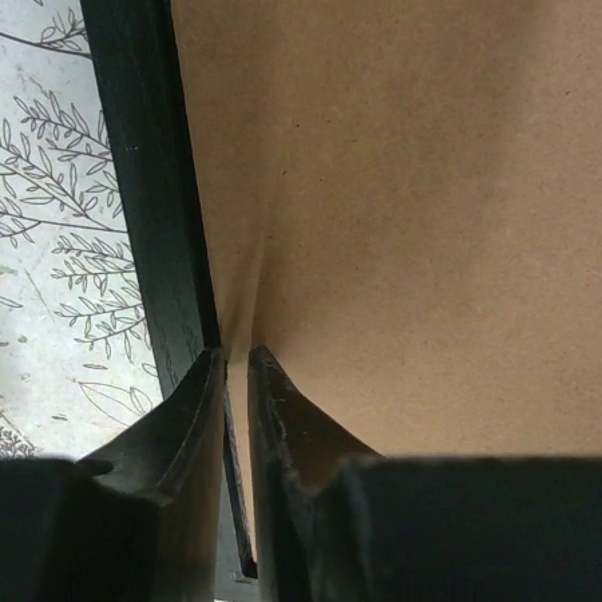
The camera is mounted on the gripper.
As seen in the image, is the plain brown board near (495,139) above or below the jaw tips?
above

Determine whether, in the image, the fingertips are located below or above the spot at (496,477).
above

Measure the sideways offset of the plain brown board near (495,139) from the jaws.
right by 5.3 cm

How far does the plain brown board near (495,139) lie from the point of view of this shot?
~11.8 cm

